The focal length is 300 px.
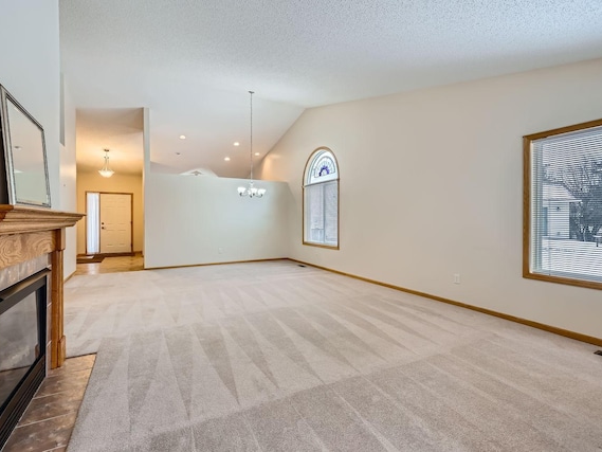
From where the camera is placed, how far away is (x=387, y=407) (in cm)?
196

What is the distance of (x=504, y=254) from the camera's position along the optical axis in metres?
3.78

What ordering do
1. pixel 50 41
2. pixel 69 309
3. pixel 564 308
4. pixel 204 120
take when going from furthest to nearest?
pixel 204 120 > pixel 69 309 > pixel 564 308 > pixel 50 41

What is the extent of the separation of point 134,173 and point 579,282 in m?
11.7

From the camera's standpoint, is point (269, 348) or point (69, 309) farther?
point (69, 309)

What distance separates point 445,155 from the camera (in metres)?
4.40

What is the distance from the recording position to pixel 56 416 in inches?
71.4

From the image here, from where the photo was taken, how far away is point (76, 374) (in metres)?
2.31

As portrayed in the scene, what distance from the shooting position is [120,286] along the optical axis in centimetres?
524

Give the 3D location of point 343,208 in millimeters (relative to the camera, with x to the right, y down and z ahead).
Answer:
(905, -391, 6438)

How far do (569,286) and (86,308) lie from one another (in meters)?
5.80

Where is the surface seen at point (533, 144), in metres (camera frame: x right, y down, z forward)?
(2.72, -0.95, 3.54)

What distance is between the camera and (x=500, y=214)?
12.5 feet

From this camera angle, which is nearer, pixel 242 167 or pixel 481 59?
pixel 481 59

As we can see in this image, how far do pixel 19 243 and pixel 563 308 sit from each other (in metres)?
4.78

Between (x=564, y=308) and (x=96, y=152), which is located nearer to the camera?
(x=564, y=308)

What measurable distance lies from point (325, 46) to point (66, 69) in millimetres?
4426

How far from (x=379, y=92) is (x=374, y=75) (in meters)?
0.82

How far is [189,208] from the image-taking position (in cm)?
752

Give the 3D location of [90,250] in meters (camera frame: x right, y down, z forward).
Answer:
(-7.08, 0.81, 9.85)

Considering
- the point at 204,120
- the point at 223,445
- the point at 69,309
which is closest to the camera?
the point at 223,445

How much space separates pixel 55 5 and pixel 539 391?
17.4 feet

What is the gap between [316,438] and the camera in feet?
5.46
